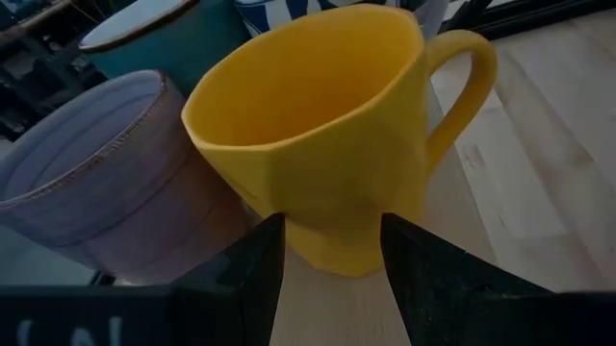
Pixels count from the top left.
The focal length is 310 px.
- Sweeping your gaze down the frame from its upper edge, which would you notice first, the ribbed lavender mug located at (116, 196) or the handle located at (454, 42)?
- the handle
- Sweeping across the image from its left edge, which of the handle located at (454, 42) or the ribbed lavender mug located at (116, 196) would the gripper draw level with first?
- the ribbed lavender mug
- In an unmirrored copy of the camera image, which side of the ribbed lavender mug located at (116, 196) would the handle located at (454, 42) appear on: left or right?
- right
